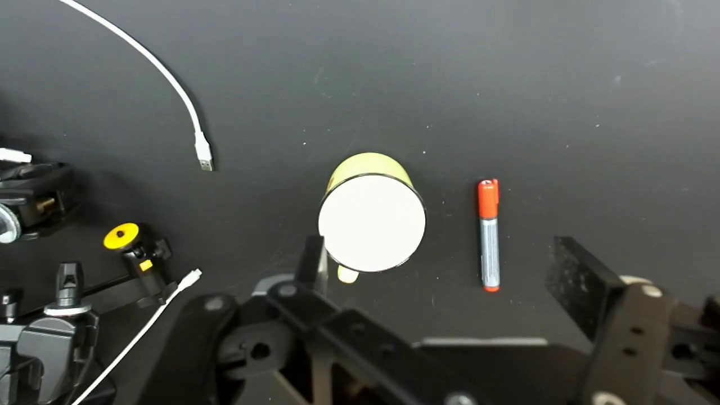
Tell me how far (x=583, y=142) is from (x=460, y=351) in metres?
0.39

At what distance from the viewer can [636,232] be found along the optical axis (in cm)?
46.0

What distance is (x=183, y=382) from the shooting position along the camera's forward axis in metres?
0.08

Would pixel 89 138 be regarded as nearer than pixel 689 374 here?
No

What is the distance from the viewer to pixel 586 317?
133 millimetres

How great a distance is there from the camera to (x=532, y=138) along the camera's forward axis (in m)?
0.42

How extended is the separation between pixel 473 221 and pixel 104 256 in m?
0.41

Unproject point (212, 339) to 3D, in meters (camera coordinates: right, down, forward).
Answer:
(-0.034, 0.031, 0.094)

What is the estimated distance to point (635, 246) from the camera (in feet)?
1.53

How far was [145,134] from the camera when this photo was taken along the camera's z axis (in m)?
0.41

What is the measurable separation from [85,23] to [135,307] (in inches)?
12.31

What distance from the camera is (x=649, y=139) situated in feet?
1.37

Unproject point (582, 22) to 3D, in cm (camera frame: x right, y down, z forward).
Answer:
(20.1, -16.6, 37.6)

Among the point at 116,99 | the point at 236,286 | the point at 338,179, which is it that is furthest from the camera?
the point at 236,286

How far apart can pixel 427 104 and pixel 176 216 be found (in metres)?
0.29

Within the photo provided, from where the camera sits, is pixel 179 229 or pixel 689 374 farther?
pixel 179 229

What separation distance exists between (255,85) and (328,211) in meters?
0.15

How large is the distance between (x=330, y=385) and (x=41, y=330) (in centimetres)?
37.1

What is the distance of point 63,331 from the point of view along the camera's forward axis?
0.36 m

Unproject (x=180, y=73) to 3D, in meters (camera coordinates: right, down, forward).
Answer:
(-0.172, -0.124, 0.390)

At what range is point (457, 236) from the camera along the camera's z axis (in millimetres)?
460

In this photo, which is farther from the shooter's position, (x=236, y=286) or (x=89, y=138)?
(x=236, y=286)

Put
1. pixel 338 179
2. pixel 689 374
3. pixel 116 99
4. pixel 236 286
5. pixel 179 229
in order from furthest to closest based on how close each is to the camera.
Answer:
pixel 236 286
pixel 179 229
pixel 116 99
pixel 338 179
pixel 689 374
